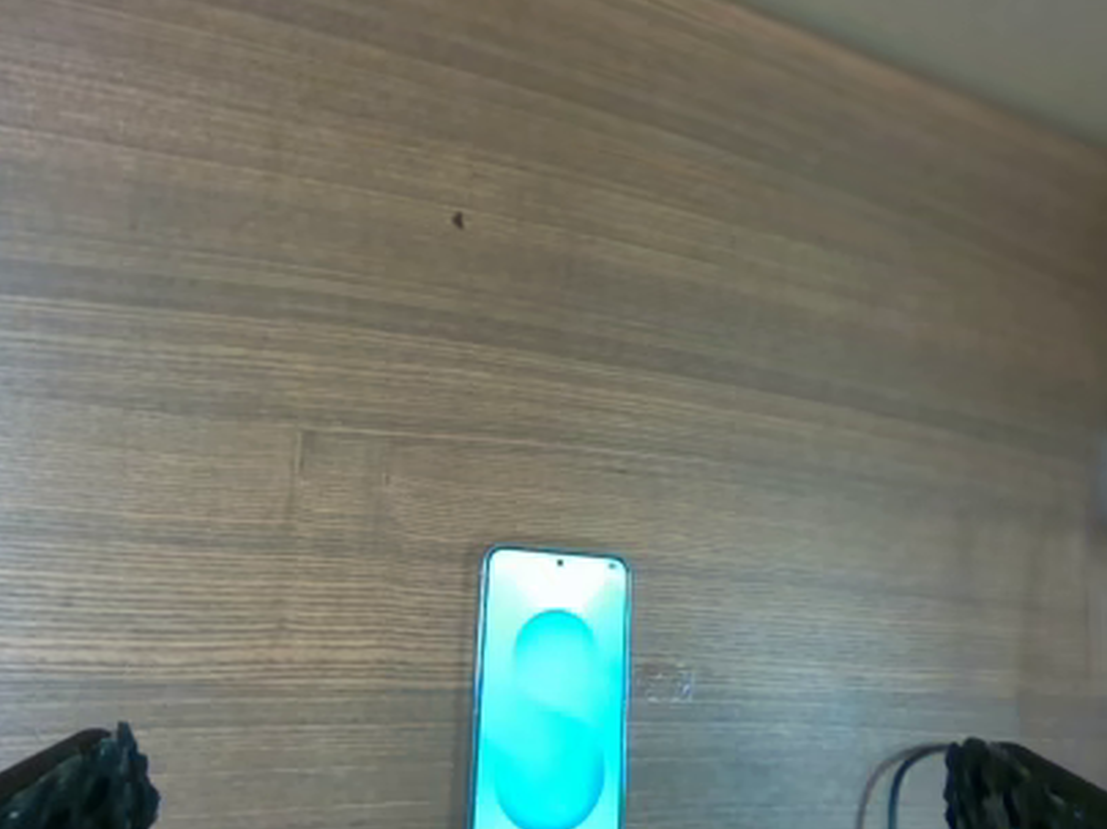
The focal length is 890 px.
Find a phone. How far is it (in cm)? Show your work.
Pixel: (556, 597)
Opposite edges: (475, 723), (625, 732)
Span in pixels = √((625 − 475)² + (732 − 723)²) = 150 px
Physical span ≈ 6.8 cm
Distance = focal length × physical span ÷ span in pixels = 890 × 6.8 ÷ 150 = 40.3 cm
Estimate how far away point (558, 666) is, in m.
0.38
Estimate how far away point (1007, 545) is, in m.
0.52
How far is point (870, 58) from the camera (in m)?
0.55
